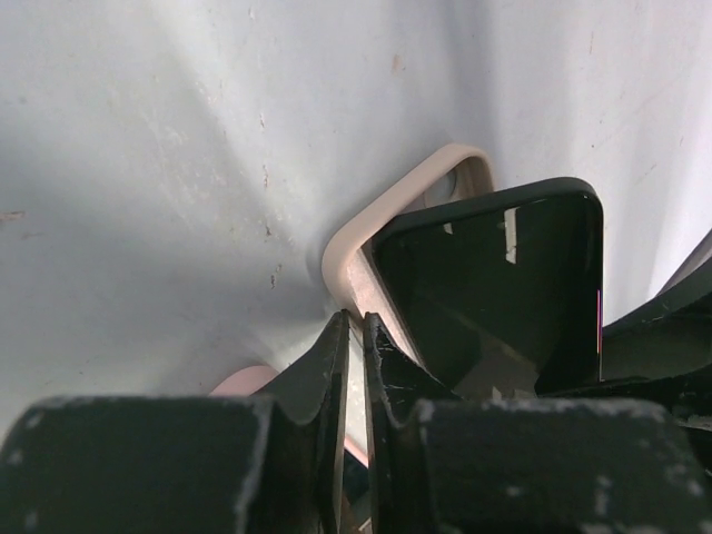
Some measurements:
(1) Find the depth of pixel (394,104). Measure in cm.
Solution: 13.8 cm.
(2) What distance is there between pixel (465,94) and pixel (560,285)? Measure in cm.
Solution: 7.8 cm.
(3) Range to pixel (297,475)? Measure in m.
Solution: 0.051 m.
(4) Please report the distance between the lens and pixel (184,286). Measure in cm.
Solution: 11.5 cm.
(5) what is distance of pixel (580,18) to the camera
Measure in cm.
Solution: 18.3 cm.
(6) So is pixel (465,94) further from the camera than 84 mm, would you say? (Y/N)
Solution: Y.
